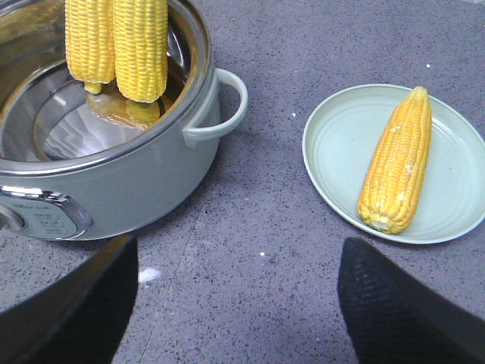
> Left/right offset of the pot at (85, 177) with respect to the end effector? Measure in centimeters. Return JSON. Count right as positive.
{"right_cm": -10.7}
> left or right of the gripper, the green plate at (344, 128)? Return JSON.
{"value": "right"}
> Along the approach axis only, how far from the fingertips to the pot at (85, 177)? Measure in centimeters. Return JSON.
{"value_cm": 14.3}
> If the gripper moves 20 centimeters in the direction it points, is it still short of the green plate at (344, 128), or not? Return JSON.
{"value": true}
